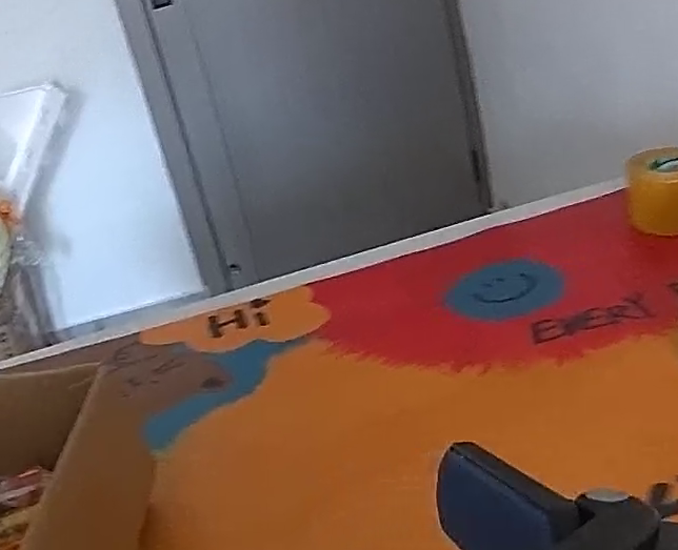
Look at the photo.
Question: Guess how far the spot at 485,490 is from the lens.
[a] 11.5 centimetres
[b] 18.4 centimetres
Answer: [a]

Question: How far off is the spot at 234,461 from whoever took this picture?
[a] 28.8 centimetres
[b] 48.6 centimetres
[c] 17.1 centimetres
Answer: [b]

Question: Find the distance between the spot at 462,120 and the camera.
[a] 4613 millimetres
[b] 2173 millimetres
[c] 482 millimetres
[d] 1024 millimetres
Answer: [b]

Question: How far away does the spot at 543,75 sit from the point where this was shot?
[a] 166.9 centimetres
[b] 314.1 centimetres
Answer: [a]

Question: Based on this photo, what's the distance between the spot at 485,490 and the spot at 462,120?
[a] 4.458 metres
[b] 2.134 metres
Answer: [b]

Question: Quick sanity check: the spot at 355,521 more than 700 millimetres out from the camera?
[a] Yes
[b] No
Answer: [b]

